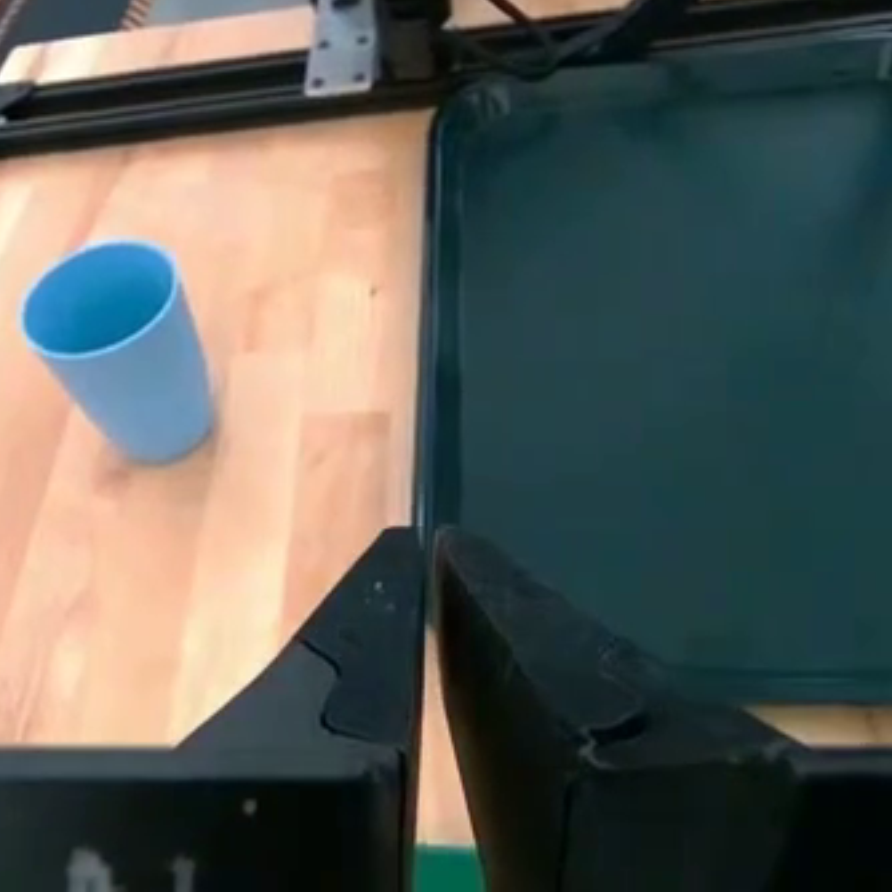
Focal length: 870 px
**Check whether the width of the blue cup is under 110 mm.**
yes

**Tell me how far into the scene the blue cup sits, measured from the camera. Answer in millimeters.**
447 mm

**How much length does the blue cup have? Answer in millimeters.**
118 mm

